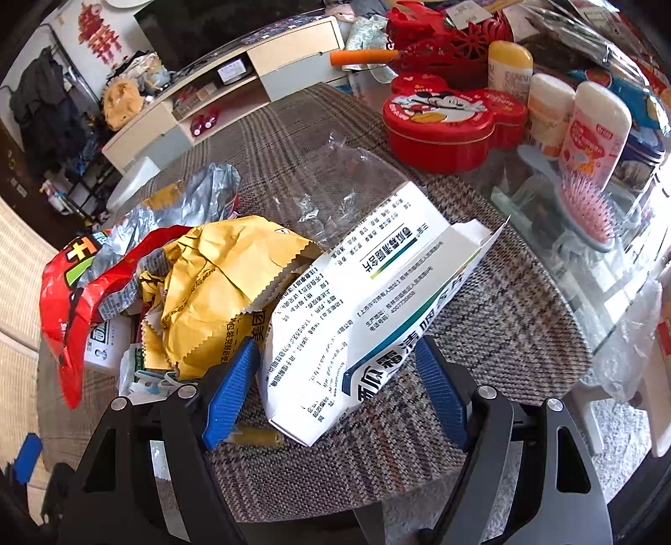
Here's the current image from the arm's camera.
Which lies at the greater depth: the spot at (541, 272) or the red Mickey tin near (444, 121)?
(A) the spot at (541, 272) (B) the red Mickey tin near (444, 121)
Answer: (B) the red Mickey tin near (444, 121)
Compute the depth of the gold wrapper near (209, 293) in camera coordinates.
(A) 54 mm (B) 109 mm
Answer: (B) 109 mm
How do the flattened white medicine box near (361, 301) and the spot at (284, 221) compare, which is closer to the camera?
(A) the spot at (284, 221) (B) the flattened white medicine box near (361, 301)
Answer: (B) the flattened white medicine box near (361, 301)
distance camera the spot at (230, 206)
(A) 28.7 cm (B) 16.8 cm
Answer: (B) 16.8 cm
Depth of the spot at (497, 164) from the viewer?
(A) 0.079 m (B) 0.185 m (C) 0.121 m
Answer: (B) 0.185 m
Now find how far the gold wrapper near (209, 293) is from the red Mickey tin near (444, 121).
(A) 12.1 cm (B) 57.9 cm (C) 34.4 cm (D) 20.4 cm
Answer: (D) 20.4 cm
